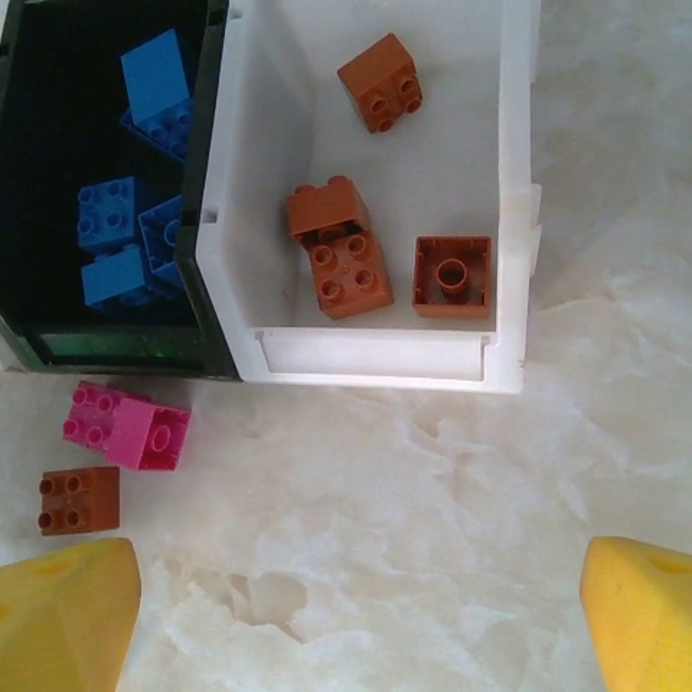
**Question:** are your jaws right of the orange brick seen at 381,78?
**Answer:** Nope

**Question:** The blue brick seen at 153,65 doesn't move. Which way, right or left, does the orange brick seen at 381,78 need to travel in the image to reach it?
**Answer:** Left

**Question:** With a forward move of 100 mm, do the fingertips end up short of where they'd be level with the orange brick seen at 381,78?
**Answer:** Yep

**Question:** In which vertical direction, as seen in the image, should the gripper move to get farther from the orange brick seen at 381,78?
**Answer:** Down

